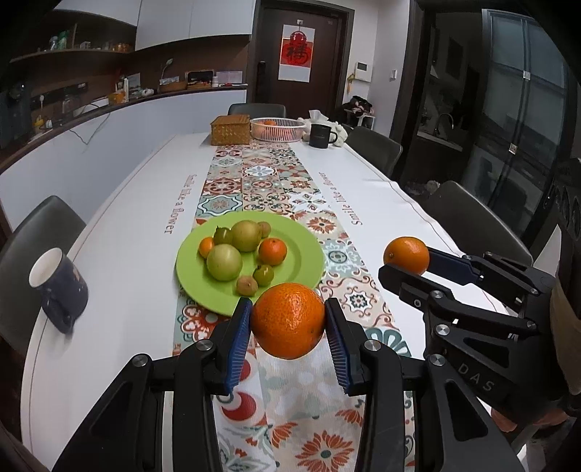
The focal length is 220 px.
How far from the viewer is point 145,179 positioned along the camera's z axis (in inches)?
21.52

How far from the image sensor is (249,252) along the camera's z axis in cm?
34.3

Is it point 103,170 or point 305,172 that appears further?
point 103,170

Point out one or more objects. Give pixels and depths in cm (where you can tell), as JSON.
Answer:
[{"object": "green plate", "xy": [305, 251], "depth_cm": 34.6}, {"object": "black mug", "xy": [321, 135], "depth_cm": 83.3}, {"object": "wicker box", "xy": [231, 130], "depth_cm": 77.6}, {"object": "dark blue mug", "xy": [58, 287]}]

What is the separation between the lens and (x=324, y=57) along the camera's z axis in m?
1.695

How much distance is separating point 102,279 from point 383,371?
0.399m

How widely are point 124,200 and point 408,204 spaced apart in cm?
76.9

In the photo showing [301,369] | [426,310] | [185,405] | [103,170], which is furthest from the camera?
[103,170]

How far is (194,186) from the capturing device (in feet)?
1.699

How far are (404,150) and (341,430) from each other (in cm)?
210.3

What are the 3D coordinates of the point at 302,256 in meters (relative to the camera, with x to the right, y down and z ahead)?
(0.022, 0.014, 0.340)

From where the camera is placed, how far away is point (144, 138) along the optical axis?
1424mm

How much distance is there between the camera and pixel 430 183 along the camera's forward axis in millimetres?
1943

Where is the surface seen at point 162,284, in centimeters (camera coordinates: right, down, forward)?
(-18.4, 5.4, 28.6)

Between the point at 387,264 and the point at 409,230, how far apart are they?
38.7 centimetres

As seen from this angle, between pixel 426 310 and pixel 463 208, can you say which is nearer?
pixel 426 310

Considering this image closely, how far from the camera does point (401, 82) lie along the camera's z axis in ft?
4.330

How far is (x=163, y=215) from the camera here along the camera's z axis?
1.361 feet
